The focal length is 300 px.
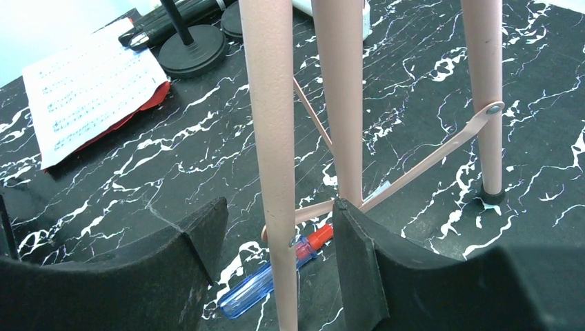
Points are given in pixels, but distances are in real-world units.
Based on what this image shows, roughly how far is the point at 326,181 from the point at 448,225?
0.401 feet

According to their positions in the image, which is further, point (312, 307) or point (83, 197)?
point (83, 197)

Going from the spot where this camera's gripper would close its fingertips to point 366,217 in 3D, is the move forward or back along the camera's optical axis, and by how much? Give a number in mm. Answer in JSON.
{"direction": "back", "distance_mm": 36}

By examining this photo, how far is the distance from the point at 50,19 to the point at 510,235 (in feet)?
2.57

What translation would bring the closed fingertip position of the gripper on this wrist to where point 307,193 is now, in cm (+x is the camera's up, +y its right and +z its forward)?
(-0.8, 2.3, 16.5)

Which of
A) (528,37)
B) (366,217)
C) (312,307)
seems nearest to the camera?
(366,217)

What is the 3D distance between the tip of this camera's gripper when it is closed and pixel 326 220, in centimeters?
15.6

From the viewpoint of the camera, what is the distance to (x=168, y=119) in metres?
0.41

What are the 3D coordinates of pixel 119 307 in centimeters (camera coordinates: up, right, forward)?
(-2.7, -3.3, 5.7)

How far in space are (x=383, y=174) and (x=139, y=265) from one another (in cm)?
27.7

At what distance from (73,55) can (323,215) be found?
0.56 metres

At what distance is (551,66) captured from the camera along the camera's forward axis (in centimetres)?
34.1

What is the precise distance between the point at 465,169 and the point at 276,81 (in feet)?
0.90

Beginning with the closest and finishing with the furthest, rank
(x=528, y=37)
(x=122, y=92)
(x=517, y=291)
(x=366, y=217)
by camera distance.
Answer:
1. (x=517, y=291)
2. (x=366, y=217)
3. (x=528, y=37)
4. (x=122, y=92)

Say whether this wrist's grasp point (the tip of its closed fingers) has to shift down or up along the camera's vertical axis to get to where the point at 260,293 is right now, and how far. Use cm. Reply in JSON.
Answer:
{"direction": "down", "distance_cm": 9.2}

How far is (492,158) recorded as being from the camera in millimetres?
227

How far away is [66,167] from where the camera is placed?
1.318 feet

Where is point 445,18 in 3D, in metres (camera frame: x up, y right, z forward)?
(0.211, 0.214, 0.416)

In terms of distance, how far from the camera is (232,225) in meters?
0.31

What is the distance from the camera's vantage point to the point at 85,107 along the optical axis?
456mm

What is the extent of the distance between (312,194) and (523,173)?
0.671 ft

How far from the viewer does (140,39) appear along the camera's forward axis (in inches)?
19.49

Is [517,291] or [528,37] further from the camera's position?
[528,37]

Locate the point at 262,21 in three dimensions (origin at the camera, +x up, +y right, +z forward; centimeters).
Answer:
(4.0, -0.8, 8.2)

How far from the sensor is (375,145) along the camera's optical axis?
330 mm

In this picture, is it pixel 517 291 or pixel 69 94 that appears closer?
pixel 517 291

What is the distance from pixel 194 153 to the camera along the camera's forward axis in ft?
1.22
